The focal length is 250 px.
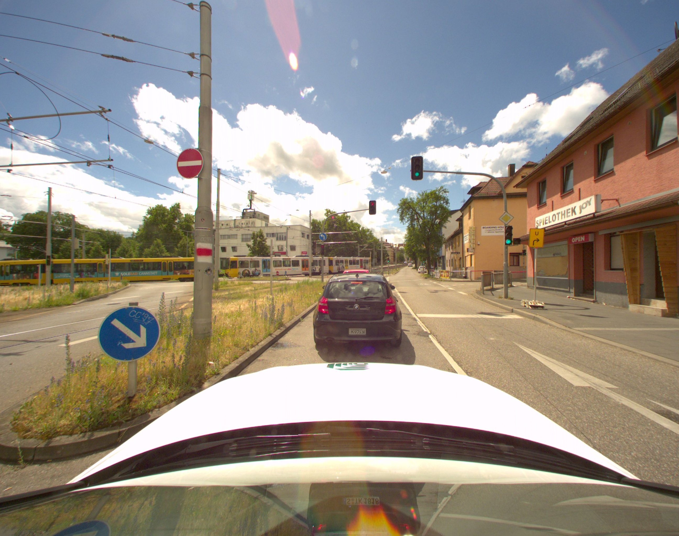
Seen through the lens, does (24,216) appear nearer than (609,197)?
No

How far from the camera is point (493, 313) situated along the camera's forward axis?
8.20 meters

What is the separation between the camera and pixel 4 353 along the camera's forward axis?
15.7ft

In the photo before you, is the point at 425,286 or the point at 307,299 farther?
the point at 425,286

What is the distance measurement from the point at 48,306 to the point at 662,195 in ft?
71.2

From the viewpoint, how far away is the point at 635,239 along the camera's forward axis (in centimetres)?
812

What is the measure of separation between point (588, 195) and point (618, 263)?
3007 mm

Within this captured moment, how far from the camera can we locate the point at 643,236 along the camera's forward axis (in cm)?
793

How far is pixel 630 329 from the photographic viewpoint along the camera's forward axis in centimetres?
575

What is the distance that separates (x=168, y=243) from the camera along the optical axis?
66313mm

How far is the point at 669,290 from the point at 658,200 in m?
2.48

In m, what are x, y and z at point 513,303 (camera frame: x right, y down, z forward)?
(6.31, 1.36, 9.47)

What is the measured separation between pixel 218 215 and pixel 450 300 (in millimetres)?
21389

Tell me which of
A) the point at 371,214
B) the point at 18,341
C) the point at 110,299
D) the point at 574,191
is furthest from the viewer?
the point at 371,214

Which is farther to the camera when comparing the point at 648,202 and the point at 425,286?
the point at 425,286

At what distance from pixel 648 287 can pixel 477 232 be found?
19.4 meters

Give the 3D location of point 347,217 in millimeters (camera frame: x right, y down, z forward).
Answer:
(959, -14975, 78513)

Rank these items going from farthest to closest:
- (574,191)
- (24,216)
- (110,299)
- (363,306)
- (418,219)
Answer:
(24,216) > (418,219) > (110,299) > (574,191) > (363,306)

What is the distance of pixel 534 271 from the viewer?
47.6 feet

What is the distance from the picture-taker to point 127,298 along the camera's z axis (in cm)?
1390

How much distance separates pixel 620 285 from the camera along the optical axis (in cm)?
877

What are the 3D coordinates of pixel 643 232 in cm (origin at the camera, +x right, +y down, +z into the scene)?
(932, -104, 792)

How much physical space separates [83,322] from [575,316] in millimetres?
14146
